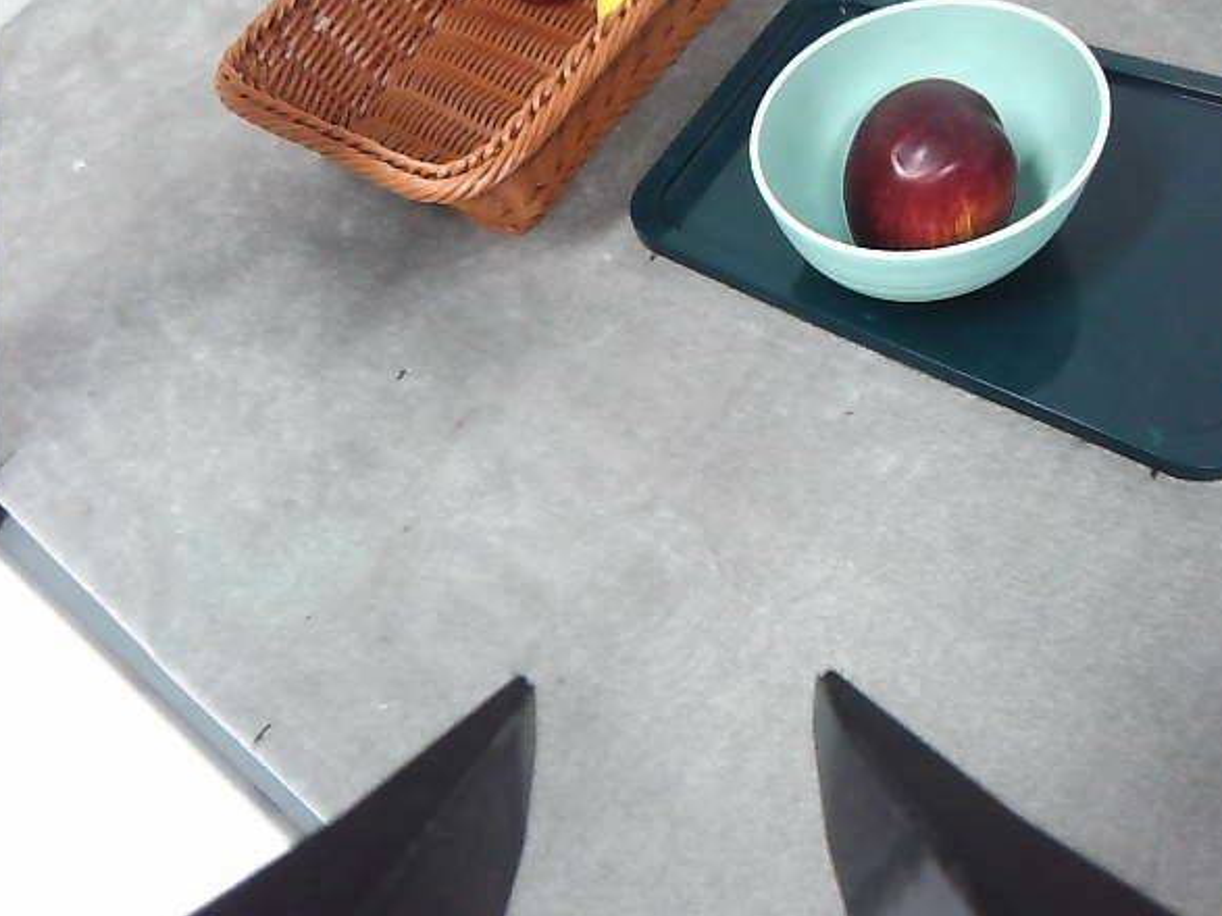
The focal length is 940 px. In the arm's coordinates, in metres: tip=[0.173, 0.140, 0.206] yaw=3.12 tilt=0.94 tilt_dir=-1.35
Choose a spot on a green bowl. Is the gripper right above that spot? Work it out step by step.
Green bowl: pixel (804, 198)
Spot straight below the gripper: (858, 891)
Offset right in the picture ≈ 0.007 m (measured in the arm's xy plane; from this camera angle, the point appears left of the landing spot)
Offset up in the picture ≈ 0.241 m
Picture right, in the arm's axes = (cos(yaw), sin(yaw)) = (cos(3.12), sin(3.12)) = (-1.000, 0.022)
Picture up, in the arm's axes = (-sin(yaw), cos(yaw)) = (-0.022, -1.000)
Move = offset right * picture right + offset up * picture up = 0.007 * (-1.000, 0.022) + 0.241 * (-0.022, -1.000) = (-0.012, -0.241) m
Goal = tip + move = (0.173, 0.140) + (-0.012, -0.241) = (0.161, -0.101) m
Distance to move = sqrt((-0.012)^2 + (-0.241)^2) = 0.241 m
Lined up (within 0.02 m)? 0.241 >= 0.02, so no
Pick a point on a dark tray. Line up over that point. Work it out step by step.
Dark tray: pixel (1154, 336)
Spot straight below the gripper: (858, 891)
Offset right in the picture ≈ 0.118 m
Offset up in the picture ≈ 0.174 m
Picture right, in the arm's axes = (cos(yaw), sin(yaw)) = (cos(3.12), sin(3.12)) = (-1.000, 0.022)
Picture up, in the arm's axes = (-sin(yaw), cos(yaw)) = (-0.022, -1.000)
Move = offset right * picture right + offset up * picture up = 0.118 * (-1.000, 0.022) + 0.174 * (-0.022, -1.000) = (-0.122, -0.171) m
Goal = tip + move = (0.173, 0.140) + (-0.122, -0.171) = (0.051, -0.031) m
Distance to move = sqrt((-0.122)^2 + (-0.171)^2) = 0.210 m
Lined up before the move (within 0.02 m)? 0.210 >= 0.02, so no
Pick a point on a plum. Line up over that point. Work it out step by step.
Plum: pixel (929, 165)
Spot straight below the gripper: (858, 891)
Offset right in the picture ≈ 0.051 m
Offset up in the picture ≈ 0.215 m
Picture right, in the arm's axes = (cos(yaw), sin(yaw)) = (cos(3.12), sin(3.12)) = (-1.000, 0.022)
Picture up, in the arm's axes = (-sin(yaw), cos(yaw)) = (-0.022, -1.000)
Move = offset right * picture right + offset up * picture up = 0.051 * (-1.000, 0.022) + 0.215 * (-0.022, -1.000) = (-0.056, -0.214) m
Goal = tip + move = (0.173, 0.140) + (-0.056, -0.214) = (0.117, -0.074) m
Distance to move = sqrt((-0.056)^2 + (-0.214)^2) = 0.221 m
Lined up before the move (within 0.02 m)? 0.221 >= 0.02, so no
